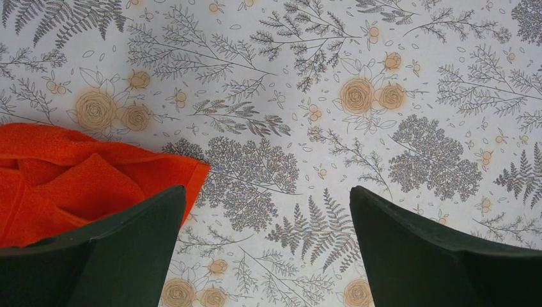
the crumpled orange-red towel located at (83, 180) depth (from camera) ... 23.9 centimeters
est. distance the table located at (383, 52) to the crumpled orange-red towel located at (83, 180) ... 32.6 centimeters
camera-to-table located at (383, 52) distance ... 30.3 centimeters
